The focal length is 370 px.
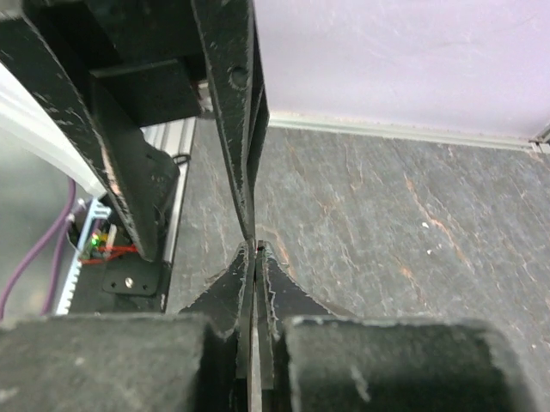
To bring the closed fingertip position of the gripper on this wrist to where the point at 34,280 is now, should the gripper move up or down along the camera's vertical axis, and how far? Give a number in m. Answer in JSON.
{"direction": "down", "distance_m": 0.077}

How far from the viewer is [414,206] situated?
614mm

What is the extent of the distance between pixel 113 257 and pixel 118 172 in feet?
1.185

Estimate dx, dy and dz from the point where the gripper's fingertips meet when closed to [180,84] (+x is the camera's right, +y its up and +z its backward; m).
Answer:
(-0.038, 0.077, -0.030)

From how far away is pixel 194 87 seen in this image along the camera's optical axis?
0.613 ft

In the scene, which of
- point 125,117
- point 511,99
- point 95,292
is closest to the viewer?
point 125,117

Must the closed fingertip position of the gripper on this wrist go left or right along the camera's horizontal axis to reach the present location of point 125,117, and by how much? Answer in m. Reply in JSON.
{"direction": "left", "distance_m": 0.069}

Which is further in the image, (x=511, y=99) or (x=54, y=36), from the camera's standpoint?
(x=511, y=99)

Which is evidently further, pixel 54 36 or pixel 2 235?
pixel 2 235

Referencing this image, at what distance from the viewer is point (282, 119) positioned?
696 millimetres

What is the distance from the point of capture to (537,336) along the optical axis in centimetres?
52.2

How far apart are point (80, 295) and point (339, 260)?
35.0 cm

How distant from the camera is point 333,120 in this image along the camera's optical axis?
0.726m

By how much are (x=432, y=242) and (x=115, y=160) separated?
20.89 inches

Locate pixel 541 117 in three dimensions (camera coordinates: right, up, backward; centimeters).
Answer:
(53.0, 17.7, -75.4)

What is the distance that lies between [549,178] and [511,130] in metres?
0.140

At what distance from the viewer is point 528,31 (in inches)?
23.64

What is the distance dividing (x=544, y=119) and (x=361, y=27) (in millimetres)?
448

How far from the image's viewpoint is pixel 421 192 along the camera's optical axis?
63.2 cm

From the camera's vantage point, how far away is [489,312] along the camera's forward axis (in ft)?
1.743

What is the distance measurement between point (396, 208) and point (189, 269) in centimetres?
34.0

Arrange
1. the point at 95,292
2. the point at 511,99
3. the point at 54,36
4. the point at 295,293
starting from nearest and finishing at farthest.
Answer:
the point at 295,293
the point at 54,36
the point at 95,292
the point at 511,99

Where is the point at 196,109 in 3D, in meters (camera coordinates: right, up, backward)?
(-0.043, 0.053, -0.202)

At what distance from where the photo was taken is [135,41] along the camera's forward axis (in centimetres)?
15.0

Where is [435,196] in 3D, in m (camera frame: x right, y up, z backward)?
(0.268, 0.017, -0.632)

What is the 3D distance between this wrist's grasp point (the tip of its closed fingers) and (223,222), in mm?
403
